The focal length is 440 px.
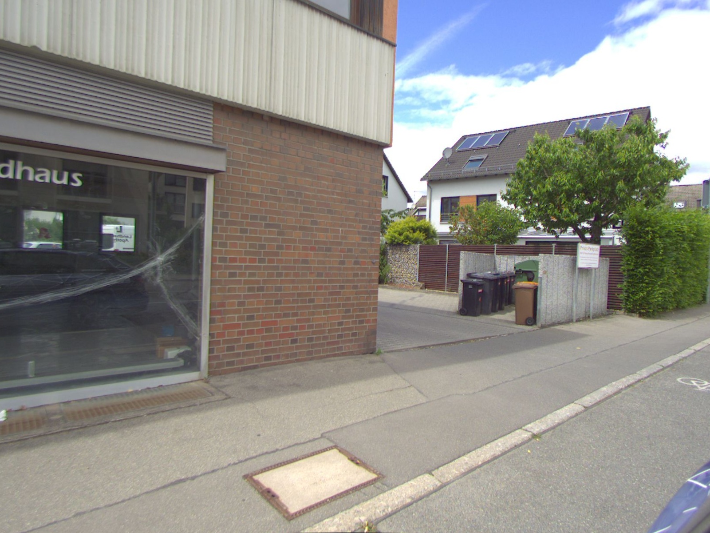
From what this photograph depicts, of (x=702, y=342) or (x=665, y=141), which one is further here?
(x=665, y=141)

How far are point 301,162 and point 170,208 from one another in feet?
5.80

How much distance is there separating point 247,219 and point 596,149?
1280cm

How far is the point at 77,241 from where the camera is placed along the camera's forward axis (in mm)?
13199

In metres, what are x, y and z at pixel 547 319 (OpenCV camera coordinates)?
(4.43, 1.17, 10.26)

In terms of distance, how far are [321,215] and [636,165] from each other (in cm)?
1103

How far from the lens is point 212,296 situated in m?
4.95

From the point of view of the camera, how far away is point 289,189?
550 centimetres

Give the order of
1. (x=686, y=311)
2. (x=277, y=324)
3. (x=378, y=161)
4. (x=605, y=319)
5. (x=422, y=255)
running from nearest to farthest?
(x=277, y=324) < (x=378, y=161) < (x=605, y=319) < (x=686, y=311) < (x=422, y=255)

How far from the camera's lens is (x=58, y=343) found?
5.95 metres

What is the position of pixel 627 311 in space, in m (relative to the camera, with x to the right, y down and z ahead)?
(7.66, 1.22, 12.54)

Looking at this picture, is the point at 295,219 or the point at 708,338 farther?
the point at 708,338

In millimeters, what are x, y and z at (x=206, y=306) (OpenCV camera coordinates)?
(-1673, 426, 4918)

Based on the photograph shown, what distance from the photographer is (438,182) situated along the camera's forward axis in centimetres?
3047

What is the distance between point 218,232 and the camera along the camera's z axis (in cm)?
496

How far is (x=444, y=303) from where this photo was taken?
13.7 metres

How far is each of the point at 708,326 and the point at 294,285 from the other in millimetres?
10530

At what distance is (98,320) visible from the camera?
807 cm

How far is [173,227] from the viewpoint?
4613 mm

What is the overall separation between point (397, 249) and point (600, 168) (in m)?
8.80

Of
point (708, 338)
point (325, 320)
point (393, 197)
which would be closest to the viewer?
point (325, 320)

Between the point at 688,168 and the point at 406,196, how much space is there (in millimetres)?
26775

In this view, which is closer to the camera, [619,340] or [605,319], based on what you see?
[619,340]
